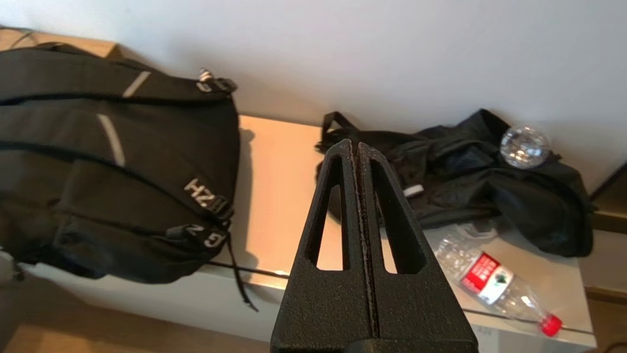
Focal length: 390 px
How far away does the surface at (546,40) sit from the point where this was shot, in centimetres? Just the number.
57.0
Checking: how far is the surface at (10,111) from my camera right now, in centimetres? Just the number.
49.8
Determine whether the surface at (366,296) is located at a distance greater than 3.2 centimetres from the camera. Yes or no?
yes
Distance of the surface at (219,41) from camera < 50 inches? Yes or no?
yes
